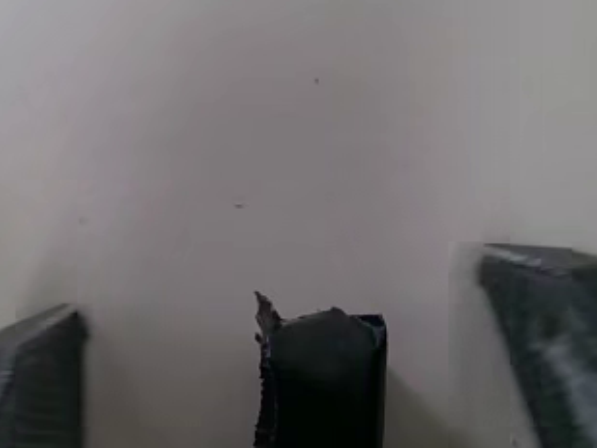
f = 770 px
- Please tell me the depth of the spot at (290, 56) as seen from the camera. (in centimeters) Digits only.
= 12.4
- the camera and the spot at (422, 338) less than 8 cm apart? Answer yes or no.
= No.
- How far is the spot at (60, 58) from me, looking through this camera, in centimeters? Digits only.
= 12.4
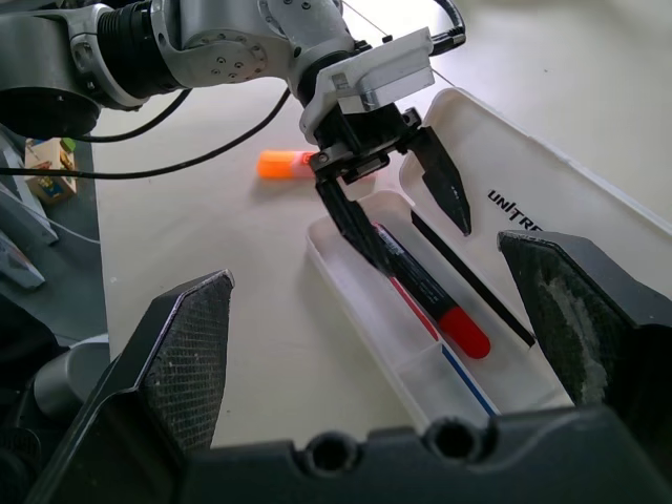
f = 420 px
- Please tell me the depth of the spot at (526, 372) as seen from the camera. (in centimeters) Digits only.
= 25.2
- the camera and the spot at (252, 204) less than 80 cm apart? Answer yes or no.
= Yes.
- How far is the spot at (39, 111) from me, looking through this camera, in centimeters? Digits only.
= 25.3
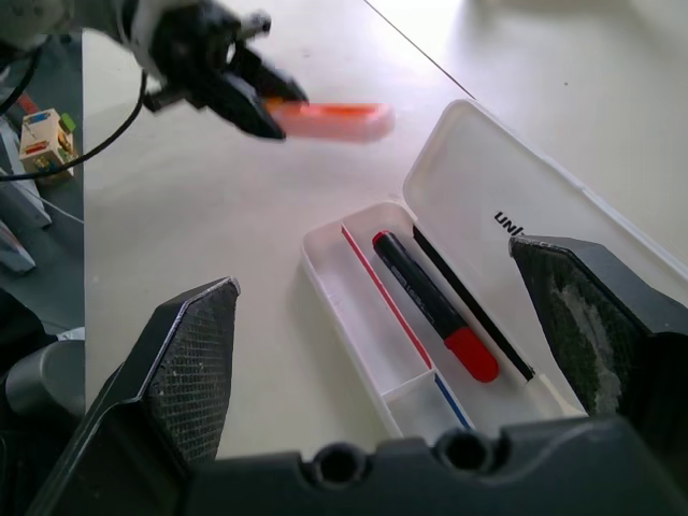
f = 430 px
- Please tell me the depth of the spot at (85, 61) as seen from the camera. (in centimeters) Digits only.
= 49.4
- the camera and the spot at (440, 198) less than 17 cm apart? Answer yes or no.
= No.
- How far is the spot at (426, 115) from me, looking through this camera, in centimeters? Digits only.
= 42.1
